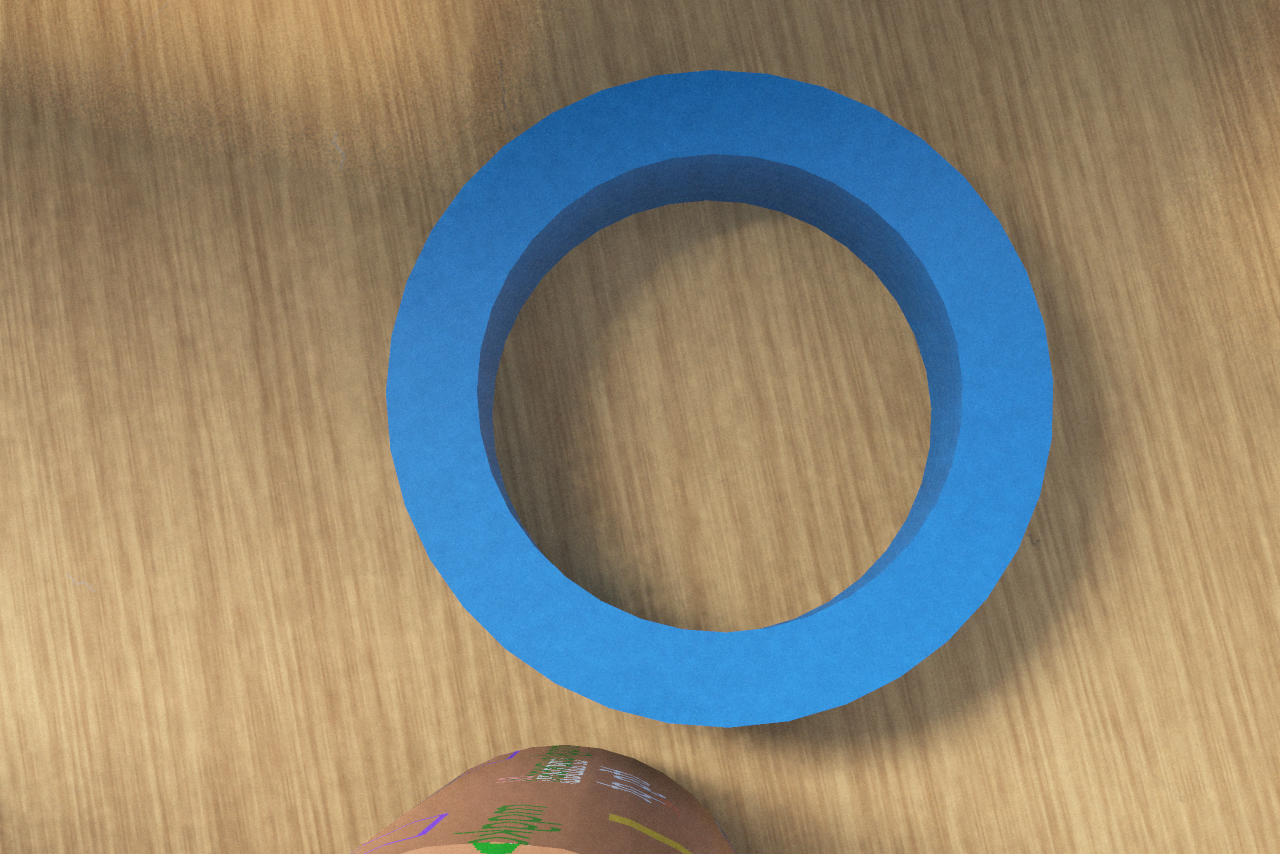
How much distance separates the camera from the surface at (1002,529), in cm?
About 21.9 centimeters from the camera.
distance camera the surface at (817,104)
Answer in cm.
That's 22.9 centimeters.
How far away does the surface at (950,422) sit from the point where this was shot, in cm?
Estimated at 22.9 centimeters.
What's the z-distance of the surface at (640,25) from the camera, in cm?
Depth: 25.7 centimeters.
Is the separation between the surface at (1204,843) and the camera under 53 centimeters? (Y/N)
Y
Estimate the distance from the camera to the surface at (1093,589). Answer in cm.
I'd say 24.1 centimeters.
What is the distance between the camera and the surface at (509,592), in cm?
Estimated at 21.7 centimeters.
